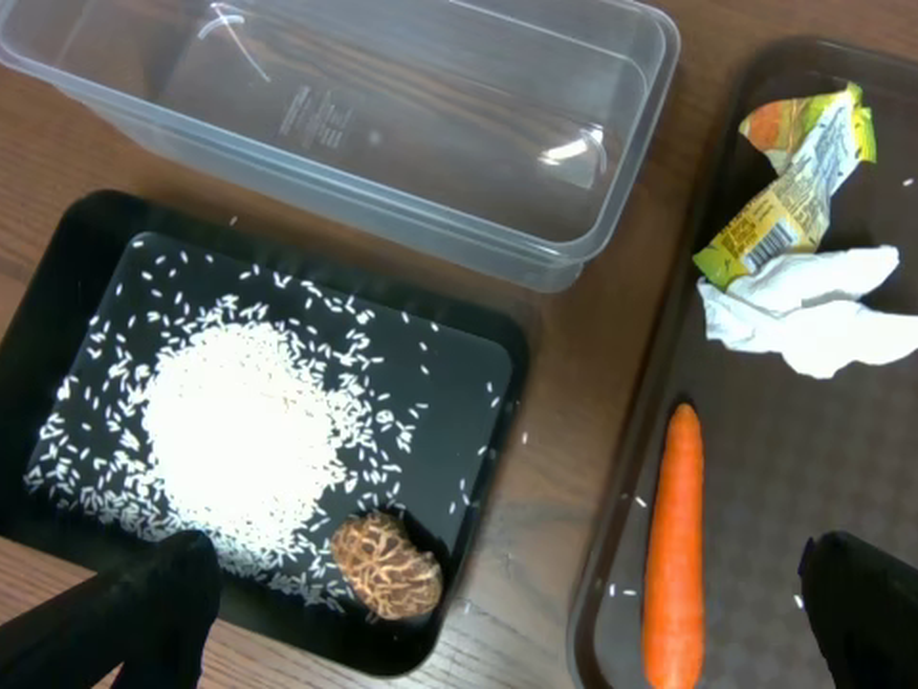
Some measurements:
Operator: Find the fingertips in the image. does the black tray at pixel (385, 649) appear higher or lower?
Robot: Lower.
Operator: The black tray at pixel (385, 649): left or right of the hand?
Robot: Left.
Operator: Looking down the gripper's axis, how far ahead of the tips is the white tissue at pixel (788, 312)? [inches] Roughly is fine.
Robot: 9 inches.
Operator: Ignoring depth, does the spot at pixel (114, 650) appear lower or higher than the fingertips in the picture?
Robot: Lower.
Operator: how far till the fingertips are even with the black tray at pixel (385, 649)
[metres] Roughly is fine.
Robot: 0.15 metres.
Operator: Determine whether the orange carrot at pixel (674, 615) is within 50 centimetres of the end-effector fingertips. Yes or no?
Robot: Yes.
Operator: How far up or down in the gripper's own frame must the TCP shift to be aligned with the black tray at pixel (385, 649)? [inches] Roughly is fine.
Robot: 8 inches down.
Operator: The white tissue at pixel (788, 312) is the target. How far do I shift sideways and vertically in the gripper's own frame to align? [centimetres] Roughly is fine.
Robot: 14 centimetres to the right; 6 centimetres down.
